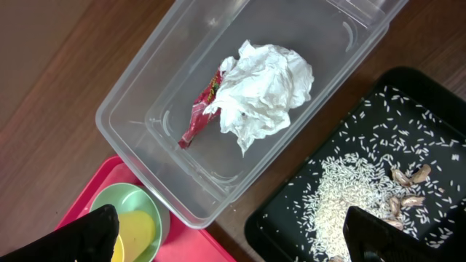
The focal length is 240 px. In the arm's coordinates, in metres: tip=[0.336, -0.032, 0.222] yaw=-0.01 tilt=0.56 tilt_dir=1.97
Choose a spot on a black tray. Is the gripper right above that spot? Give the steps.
Black tray: pixel (275, 237)
Where the gripper would land: (273, 170)
Gap right in the image ≈ 0.002 m
Gap up in the image ≈ -0.089 m
Image right, in the arm's axes = (cos(yaw), sin(yaw)) = (cos(-0.01), sin(-0.01)) = (1.000, -0.010)
Image up, in the arm's axes = (-sin(yaw), cos(yaw)) = (0.010, 1.000)
Move = gap right × image right + gap up × image up = 0.002 × (1.000, -0.010) + (-0.089) × (0.010, 1.000) = (0.001, -0.089) m
Target = tip + move = (0.336, -0.032) + (0.001, -0.089) = (0.337, -0.121) m
Distance to move = √(0.001² + (-0.089)²) = 0.089 m
Lined up (within 0.02 m)? 0.089 ≥ 0.02, so no
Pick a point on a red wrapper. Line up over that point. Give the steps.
Red wrapper: pixel (201, 119)
Where the gripper would land: (273, 170)
Gap right in the image ≈ -0.097 m
Gap up in the image ≈ 0.069 m
Image right, in the arm's axes = (cos(yaw), sin(yaw)) = (cos(-0.01), sin(-0.01)) = (1.000, -0.010)
Image up, in the arm's axes = (-sin(yaw), cos(yaw)) = (0.010, 1.000)
Move = gap right × image right + gap up × image up = -0.097 × (1.000, -0.010) + 0.069 × (0.010, 1.000) = (-0.096, 0.070) m
Target = tip + move = (0.336, -0.032) + (-0.096, 0.070) = (0.240, 0.038) m
Distance to move = √((-0.096)² + 0.070²) = 0.119 m
Lined up to begin with (within 0.02 m)? 0.119 ≥ 0.02, so no
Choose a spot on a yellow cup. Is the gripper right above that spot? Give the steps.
Yellow cup: pixel (136, 222)
Where the gripper would land: (273, 170)
Gap right in the image ≈ -0.175 m
Gap up in the image ≈ -0.070 m
Image right, in the arm's axes = (cos(yaw), sin(yaw)) = (cos(-0.01), sin(-0.01)) = (1.000, -0.010)
Image up, in the arm's axes = (-sin(yaw), cos(yaw)) = (0.010, 1.000)
Move = gap right × image right + gap up × image up = -0.175 × (1.000, -0.010) + (-0.070) × (0.010, 1.000) = (-0.176, -0.068) m
Target = tip + move = (0.336, -0.032) + (-0.176, -0.068) = (0.160, -0.100) m
Distance to move = √((-0.176)² + (-0.068)²) = 0.189 m
Lined up (within 0.02 m)? 0.189 ≥ 0.02, so no
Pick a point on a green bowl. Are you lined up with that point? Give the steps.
Green bowl: pixel (124, 195)
Where the gripper would land: (273, 170)
Gap right in the image ≈ -0.213 m
Gap up in the image ≈ -0.040 m
Image right, in the arm's axes = (cos(yaw), sin(yaw)) = (cos(-0.01), sin(-0.01)) = (1.000, -0.010)
Image up, in the arm's axes = (-sin(yaw), cos(yaw)) = (0.010, 1.000)
Move = gap right × image right + gap up × image up = -0.213 × (1.000, -0.010) + (-0.040) × (0.010, 1.000) = (-0.213, -0.038) m
Target = tip + move = (0.336, -0.032) + (-0.213, -0.038) = (0.123, -0.070) m
Distance to move = √((-0.213)² + (-0.038)²) = 0.216 m
Lined up (within 0.02 m)? 0.216 ≥ 0.02, so no
